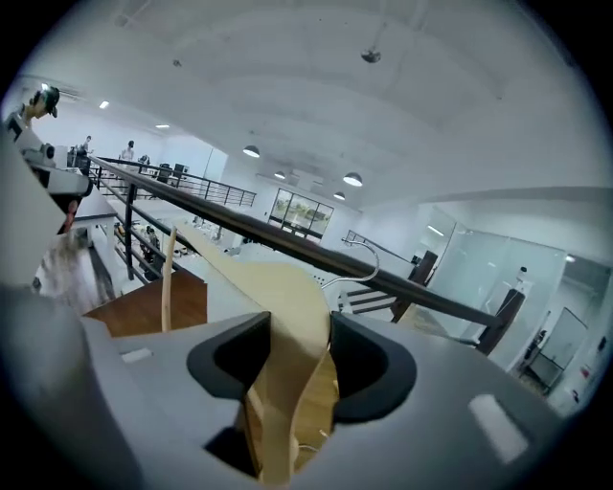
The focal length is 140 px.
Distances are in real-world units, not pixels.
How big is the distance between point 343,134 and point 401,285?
14.207 ft

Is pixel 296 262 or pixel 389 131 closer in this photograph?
pixel 296 262

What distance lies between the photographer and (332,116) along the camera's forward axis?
9.360 feet

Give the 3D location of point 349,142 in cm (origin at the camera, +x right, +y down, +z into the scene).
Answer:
(135.2, -288.2, 364.8)

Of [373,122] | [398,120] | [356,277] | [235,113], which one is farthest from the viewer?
[235,113]

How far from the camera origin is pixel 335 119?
2925 millimetres

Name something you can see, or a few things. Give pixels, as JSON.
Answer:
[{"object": "hanger", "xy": [286, 374]}]

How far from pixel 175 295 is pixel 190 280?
95mm

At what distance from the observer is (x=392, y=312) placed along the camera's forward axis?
202.1 centimetres

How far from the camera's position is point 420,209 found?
2.58 m

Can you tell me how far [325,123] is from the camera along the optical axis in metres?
3.24

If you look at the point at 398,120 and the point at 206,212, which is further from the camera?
the point at 398,120

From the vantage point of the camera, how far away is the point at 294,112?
307.4 cm

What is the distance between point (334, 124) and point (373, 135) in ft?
3.35

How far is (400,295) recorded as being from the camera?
1.635 ft

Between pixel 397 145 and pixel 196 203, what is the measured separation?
434.5 centimetres

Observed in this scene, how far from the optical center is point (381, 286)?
504mm

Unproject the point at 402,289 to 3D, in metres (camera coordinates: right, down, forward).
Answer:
(0.394, 0.192, 0.491)
